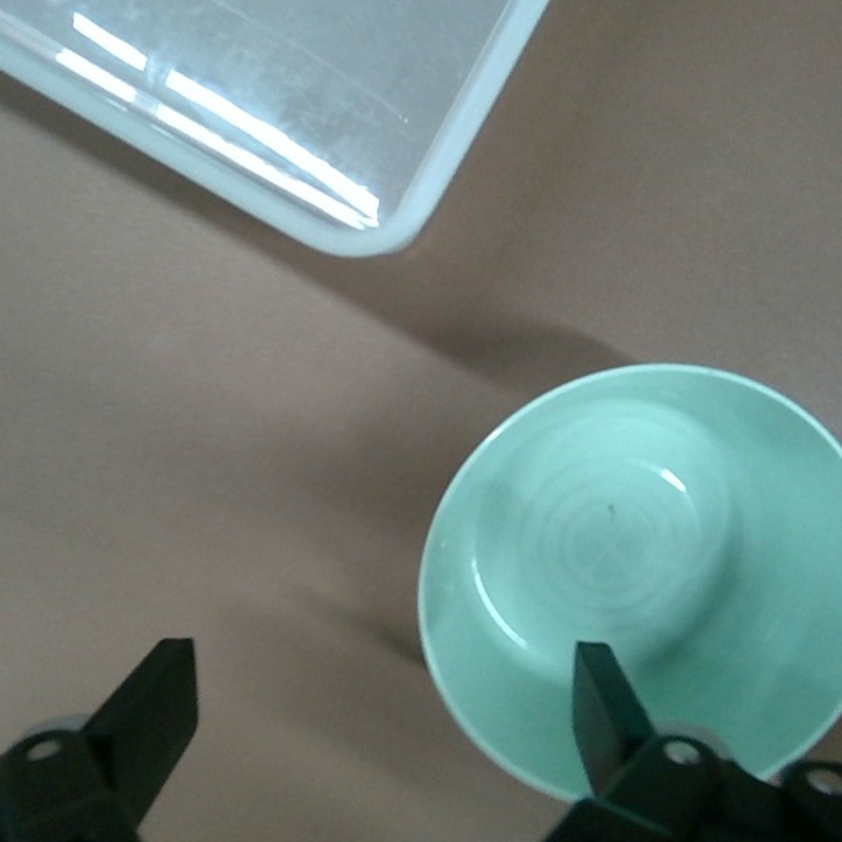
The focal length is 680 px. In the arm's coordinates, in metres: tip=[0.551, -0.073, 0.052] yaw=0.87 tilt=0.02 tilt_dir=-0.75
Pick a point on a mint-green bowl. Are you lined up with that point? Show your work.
Mint-green bowl: pixel (663, 513)
Where the gripper would land: (395, 597)
Gap right in the picture ≈ 0.087 m
Gap up in the picture ≈ 0.027 m
Picture right, in the arm's axes = (cos(yaw), sin(yaw)) = (cos(0.87), sin(0.87)) = (0.645, 0.764)
Picture up, in the arm's axes = (-sin(yaw), cos(yaw)) = (-0.764, 0.645)
Move = gap right × picture right + gap up × picture up = 0.087 × (0.645, 0.764) + 0.027 × (-0.764, 0.645) = (0.035, 0.084) m
Goal = tip + move = (0.551, -0.073) + (0.035, 0.084) = (0.586, 0.011) m
Distance to move = √(0.035² + 0.084²) = 0.091 m
Lined up (within 0.02 m)? 0.091 ≥ 0.02, so no
